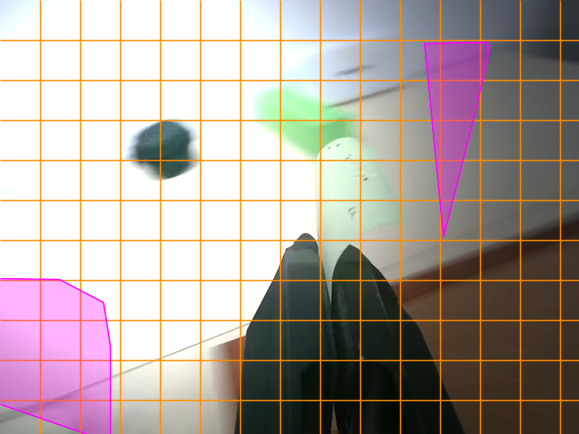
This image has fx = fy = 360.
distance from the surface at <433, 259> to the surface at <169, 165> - 0.314 m
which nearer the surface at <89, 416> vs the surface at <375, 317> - The surface at <375, 317>
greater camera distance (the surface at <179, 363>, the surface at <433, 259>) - The surface at <433, 259>
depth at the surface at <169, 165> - 0.431 m
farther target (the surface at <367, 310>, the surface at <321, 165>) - The surface at <321, 165>
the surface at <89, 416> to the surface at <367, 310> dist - 0.215 m
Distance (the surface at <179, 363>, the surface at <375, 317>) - 0.200 m
